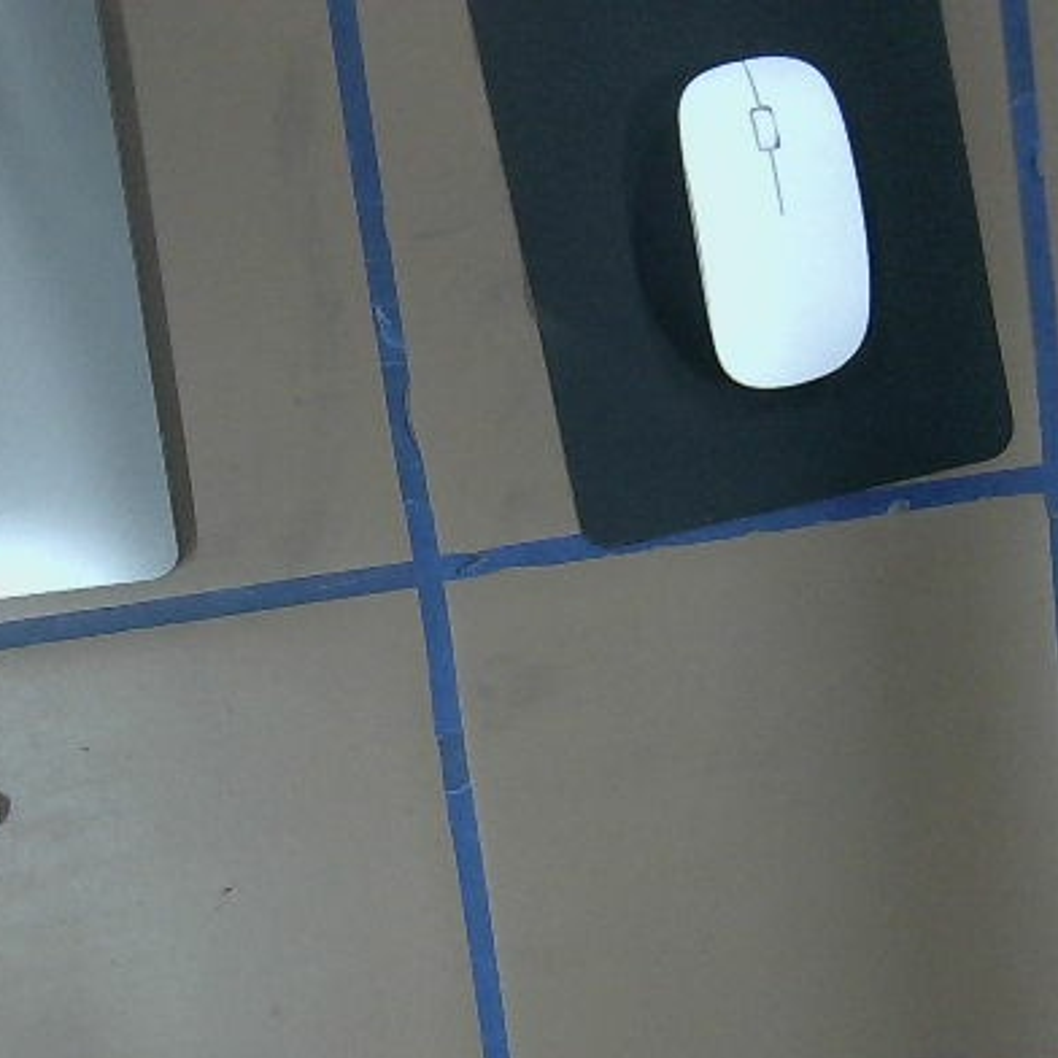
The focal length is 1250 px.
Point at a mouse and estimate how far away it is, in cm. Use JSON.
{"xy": [770, 163], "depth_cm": 42.5}
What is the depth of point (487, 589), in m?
0.466
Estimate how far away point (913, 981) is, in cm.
49.3
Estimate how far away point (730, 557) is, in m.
0.467
